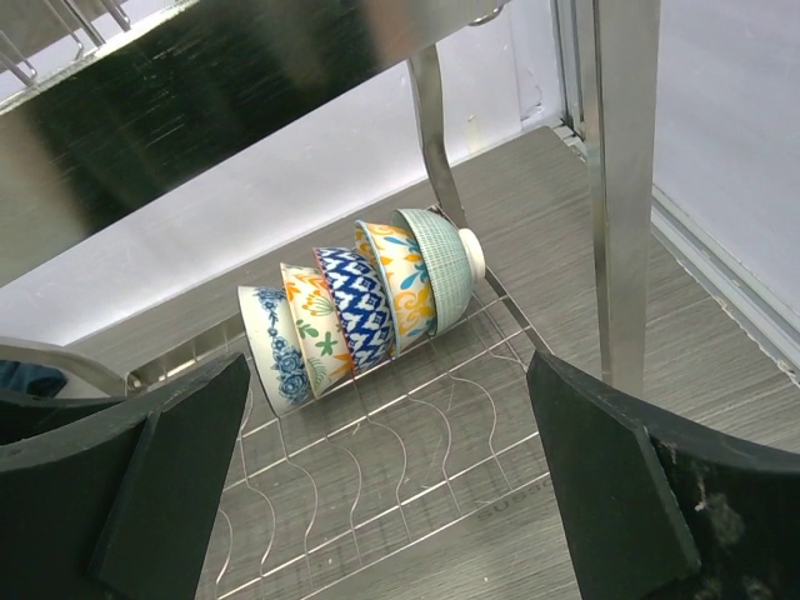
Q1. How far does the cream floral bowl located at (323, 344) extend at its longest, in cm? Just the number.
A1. 9.6

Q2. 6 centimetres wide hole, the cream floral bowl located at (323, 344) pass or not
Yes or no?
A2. yes

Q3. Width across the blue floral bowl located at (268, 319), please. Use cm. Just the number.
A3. 3.6

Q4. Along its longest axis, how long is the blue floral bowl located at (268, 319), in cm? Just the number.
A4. 10.2

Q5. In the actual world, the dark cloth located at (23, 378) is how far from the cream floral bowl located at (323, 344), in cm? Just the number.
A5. 50.8

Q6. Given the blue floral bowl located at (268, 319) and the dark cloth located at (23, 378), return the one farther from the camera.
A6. dark cloth

